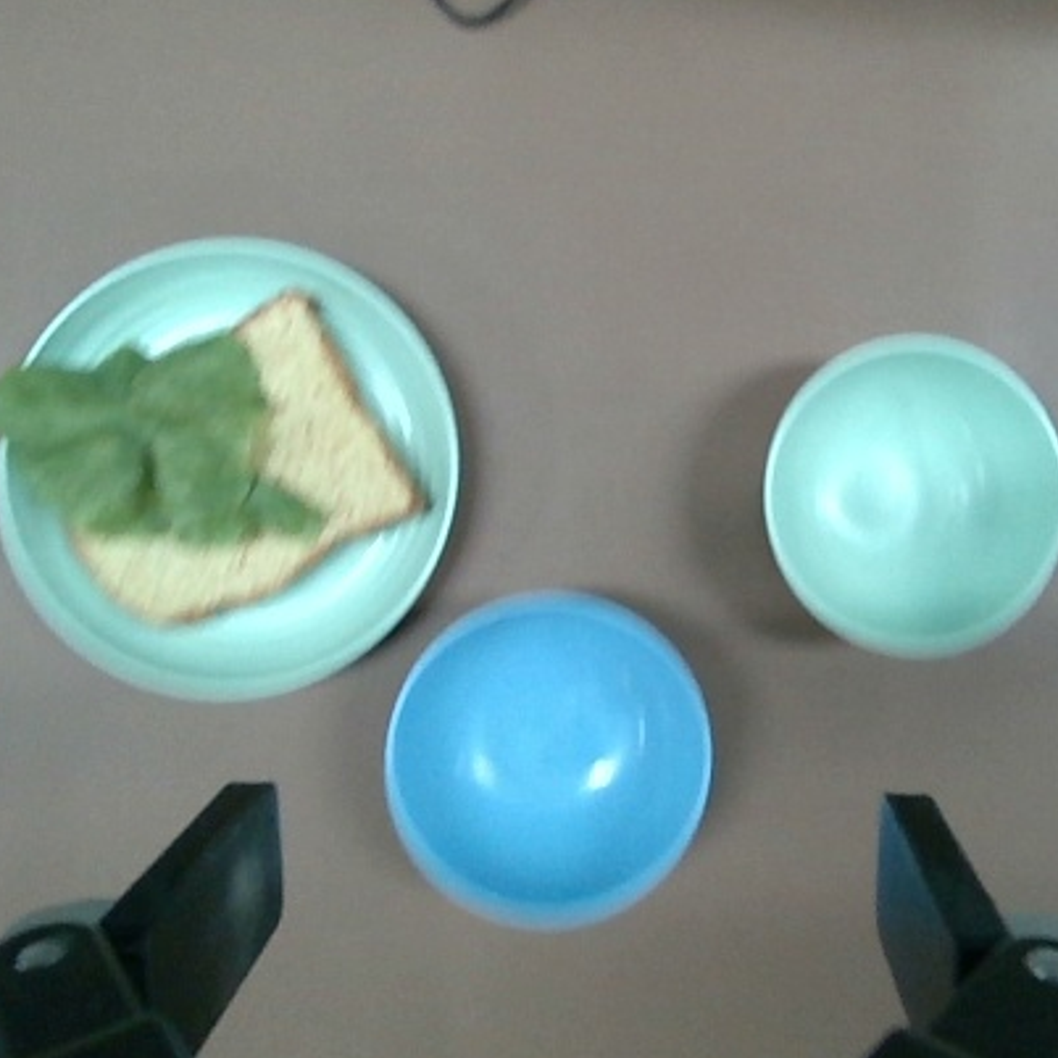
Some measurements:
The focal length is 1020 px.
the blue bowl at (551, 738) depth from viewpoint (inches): 18.5
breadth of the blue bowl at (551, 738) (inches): 5.3
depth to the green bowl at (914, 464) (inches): 19.0
